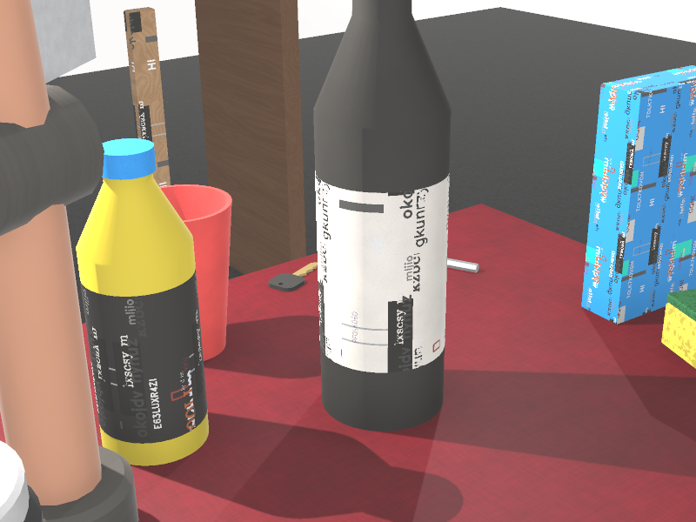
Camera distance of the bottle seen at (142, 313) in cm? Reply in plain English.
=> The camera depth at the bottle seen at (142, 313) is 53.1 cm.
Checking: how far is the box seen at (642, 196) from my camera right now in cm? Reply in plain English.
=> The estimated depth of the box seen at (642, 196) from the camera is 68.4 cm.
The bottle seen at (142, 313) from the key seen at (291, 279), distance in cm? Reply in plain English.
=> From the bottle seen at (142, 313) to the key seen at (291, 279) it is 26.5 cm.
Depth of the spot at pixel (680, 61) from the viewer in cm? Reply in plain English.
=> The distance between the lens and the spot at pixel (680, 61) is 522.2 cm.
